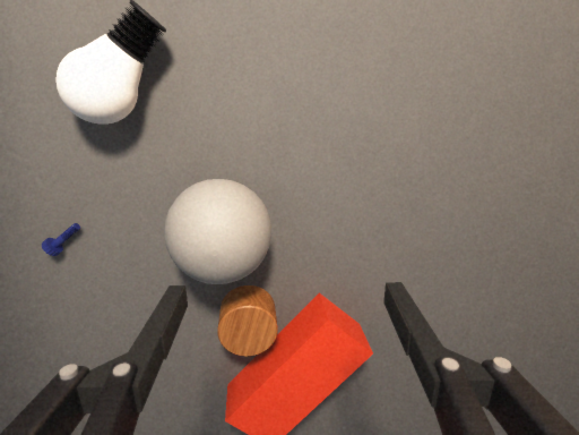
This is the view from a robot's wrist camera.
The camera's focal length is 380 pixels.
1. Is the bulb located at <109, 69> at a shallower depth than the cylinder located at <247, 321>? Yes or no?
yes
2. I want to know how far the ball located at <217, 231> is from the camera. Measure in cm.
23.0 cm
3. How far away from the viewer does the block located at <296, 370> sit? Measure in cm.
30.8 cm
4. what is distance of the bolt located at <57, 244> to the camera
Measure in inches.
11.2 in
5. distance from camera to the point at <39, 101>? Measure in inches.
10.3 in
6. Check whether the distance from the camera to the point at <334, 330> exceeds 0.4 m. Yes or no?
no
